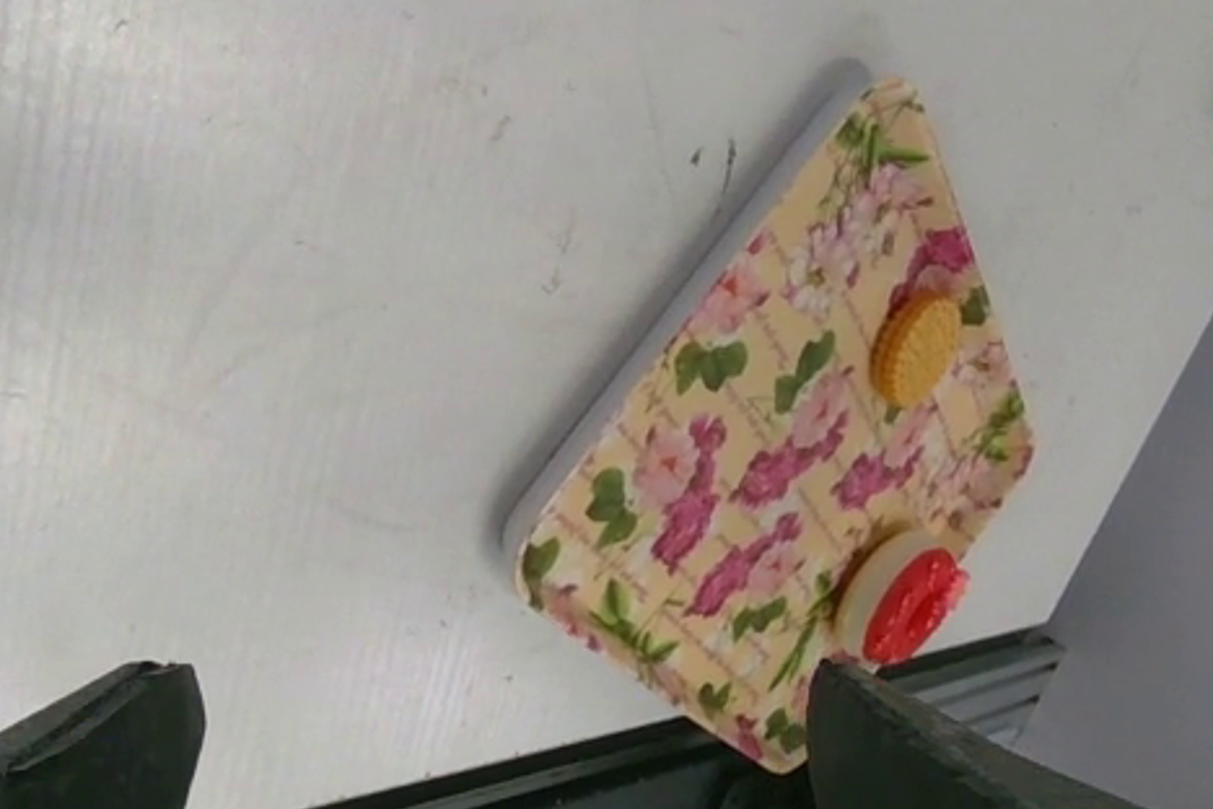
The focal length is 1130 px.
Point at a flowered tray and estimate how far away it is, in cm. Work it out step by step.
Location: (745, 468)
Opposite edges: (629, 668), (965, 239)
Size in pixels = sqrt((965 - 629)**2 + (668 - 239)**2) = 545 px
Physical size ~ 21.5 cm
Depth = focal length * physical size / size in pixels = 1130 * 21.5 / 545 = 44.6 cm
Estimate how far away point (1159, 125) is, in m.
0.52
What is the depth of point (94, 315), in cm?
25.4
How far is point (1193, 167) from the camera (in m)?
0.56
